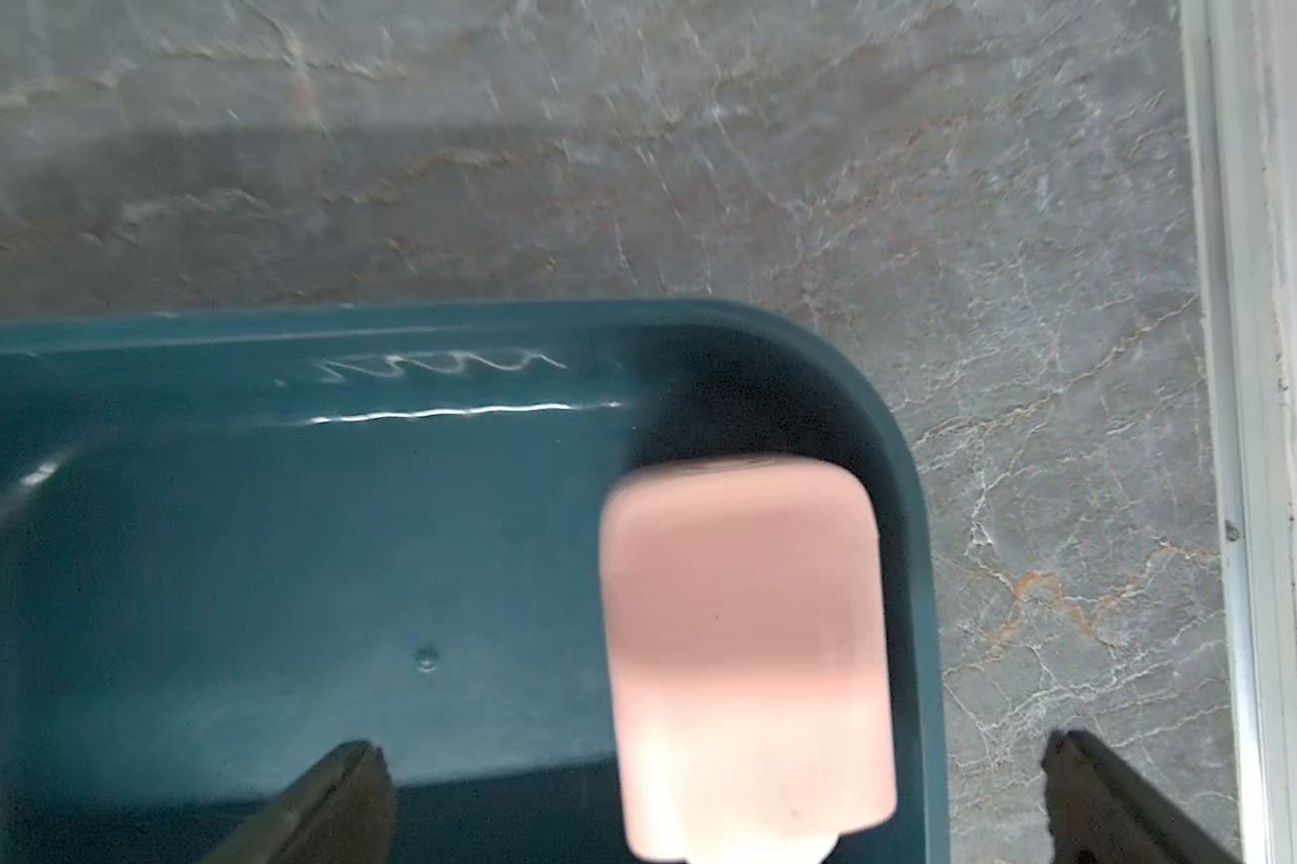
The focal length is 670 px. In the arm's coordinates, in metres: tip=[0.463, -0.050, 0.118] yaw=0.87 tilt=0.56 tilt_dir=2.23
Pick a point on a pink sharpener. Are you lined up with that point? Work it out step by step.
Pink sharpener: pixel (745, 673)
Where the gripper would land: (694, 725)
Offset right in the image: about 0.009 m
Offset up in the image: about 0.009 m
Image right, in the arm's axes = (cos(yaw), sin(yaw)) = (cos(0.87), sin(0.87)) = (0.645, 0.764)
Image up, in the arm's axes = (-sin(yaw), cos(yaw)) = (-0.764, 0.645)
Move = offset right * image right + offset up * image up = 0.009 * (0.645, 0.764) + 0.009 * (-0.764, 0.645) = (-0.001, 0.013) m
Target = tip + move = (0.463, -0.050) + (-0.001, 0.013) = (0.462, -0.037) m
Length of the move = sqrt((-0.001)^2 + 0.013^2) = 0.013 m
Lined up (within 0.02 m)? 0.013 < 0.02, so yes
